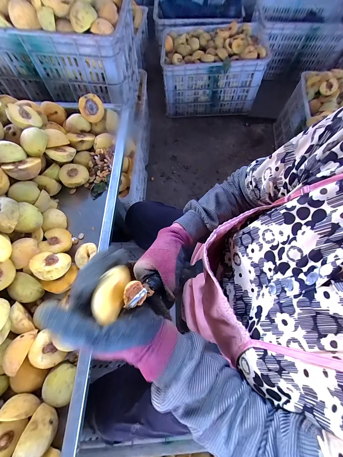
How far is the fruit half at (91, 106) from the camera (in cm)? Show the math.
Endpoints: (91, 93), (91, 123)
True span ≈ 8.4 cm
Apparent span = 123 - 93 = 30 px
Focal length ≈ 190 px
Depth = focal length * true span / apparent span = 190 * 8.4 / 30 = 53.2 cm
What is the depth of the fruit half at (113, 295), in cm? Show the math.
Endpoints: (120, 265), (102, 326)
True span ≈ 7.5 cm
Apparent span = sqrt((120 - 102)^2 + (326 - 265)^2) = 64 px
Depth = focal length * true span / apparent span = 190 * 7.5 / 64 = 22.3 cm
